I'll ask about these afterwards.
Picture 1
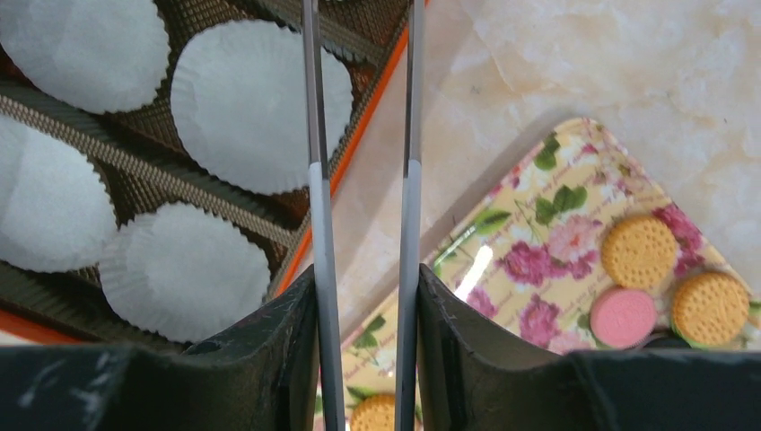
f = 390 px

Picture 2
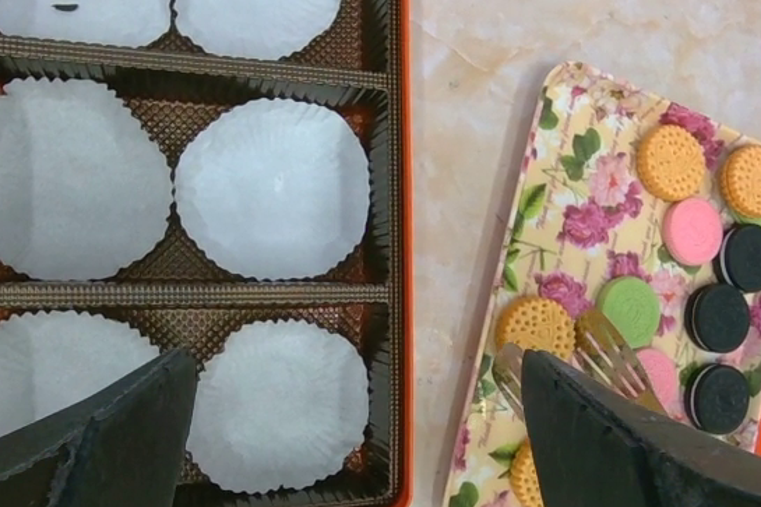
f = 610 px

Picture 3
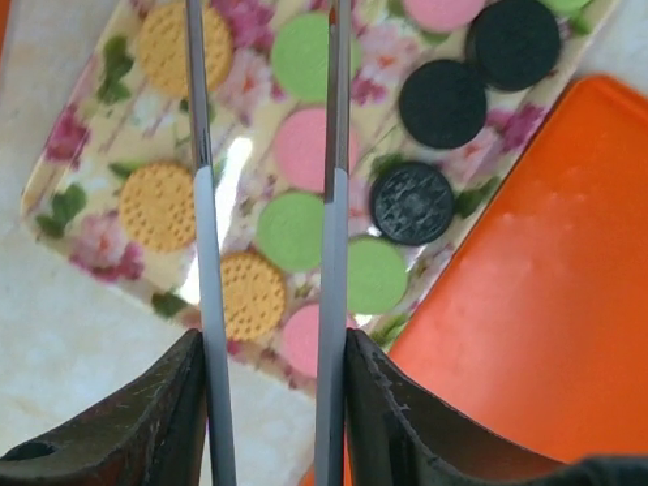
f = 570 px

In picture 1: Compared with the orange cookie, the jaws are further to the left in the image.
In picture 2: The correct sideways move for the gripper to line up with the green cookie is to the right.
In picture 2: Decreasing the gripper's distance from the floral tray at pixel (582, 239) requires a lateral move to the right.
